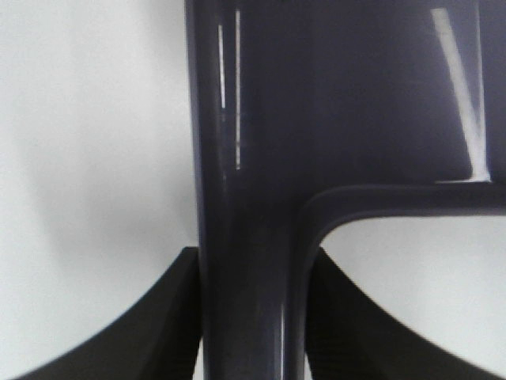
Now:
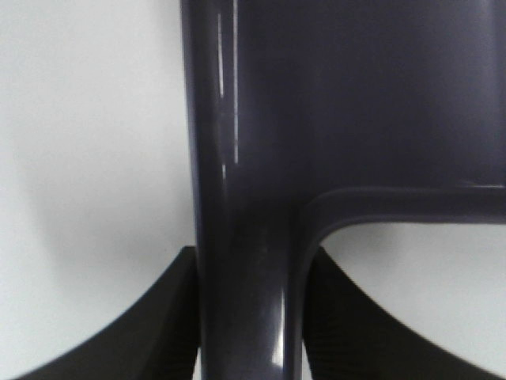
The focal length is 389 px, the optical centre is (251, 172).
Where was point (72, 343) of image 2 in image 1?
[67, 299]
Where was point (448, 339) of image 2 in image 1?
[415, 291]
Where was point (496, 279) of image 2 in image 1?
[458, 237]
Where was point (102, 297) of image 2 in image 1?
[99, 253]
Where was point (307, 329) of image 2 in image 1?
on the gripper
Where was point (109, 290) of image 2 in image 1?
[106, 246]
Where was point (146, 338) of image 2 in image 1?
on the gripper
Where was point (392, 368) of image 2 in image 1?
on the gripper
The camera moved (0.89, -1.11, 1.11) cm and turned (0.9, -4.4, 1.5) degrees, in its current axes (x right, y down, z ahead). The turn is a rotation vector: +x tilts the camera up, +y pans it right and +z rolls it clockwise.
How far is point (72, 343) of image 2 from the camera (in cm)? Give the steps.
In image 1: (67, 299)
Lens distortion: small
With the camera's turn undone = (67, 299) rotated by (-0.9, 4.4, -1.5) degrees = (105, 306)
Parallax in y = 306 - 343 = -37 px
Pixels from centre = 306 - 172 = 134 px
Depth = (focal length × move down - pixels from centre × move ahead) / parallax = (389 × (-1.11) - 134 × 1.11) / (-37) = (-431.79 - 148.74) / (-37) = -580.53 / (-37) = 15.7 cm
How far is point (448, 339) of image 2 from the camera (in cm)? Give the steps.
In image 1: (415, 291)
Lens distortion: small
With the camera's turn undone = (415, 291) rotated by (-0.9, 4.4, -1.5) degrees = (456, 297)
Parallax in y = 297 - 339 = -42 px
Pixels from centre = 297 - 172 = 125 px
Depth = (focal length × move down - pixels from centre × move ahead) / parallax = (389 × (-1.11) - 125 × 1.11) / (-42) = (-431.79 - 138.75) / (-42) = -570.54 / (-42) = 13.6 cm
